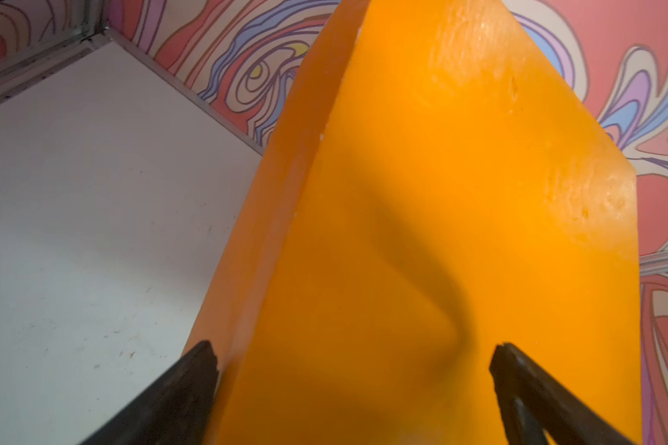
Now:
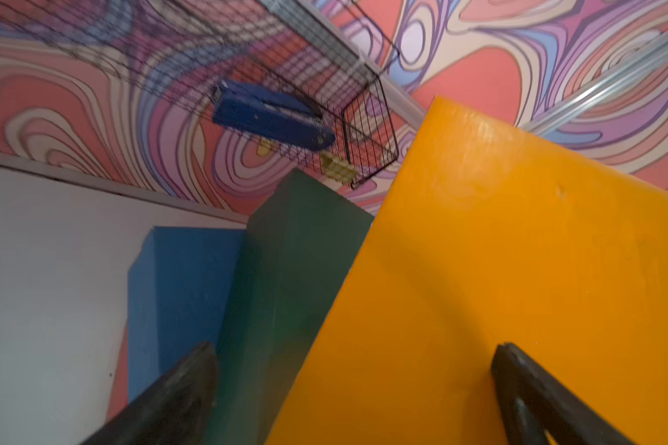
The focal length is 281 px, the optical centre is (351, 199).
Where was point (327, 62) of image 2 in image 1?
hidden
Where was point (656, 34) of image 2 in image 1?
out of view
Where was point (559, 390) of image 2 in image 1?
on the gripper
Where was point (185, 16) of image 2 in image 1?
hidden
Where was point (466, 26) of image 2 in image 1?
[640, 155]
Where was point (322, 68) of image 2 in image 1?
hidden
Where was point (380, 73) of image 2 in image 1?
hidden
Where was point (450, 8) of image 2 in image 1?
[630, 139]
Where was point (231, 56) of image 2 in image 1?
hidden
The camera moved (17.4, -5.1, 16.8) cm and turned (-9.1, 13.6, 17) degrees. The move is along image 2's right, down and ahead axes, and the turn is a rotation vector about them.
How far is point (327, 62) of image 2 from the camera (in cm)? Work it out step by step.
Match in image 1: hidden, so can't triangulate
Estimated depth: about 44.5 cm
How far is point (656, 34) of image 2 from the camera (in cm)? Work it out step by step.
Match in image 1: out of view, so can't triangulate
Estimated depth: about 51.3 cm
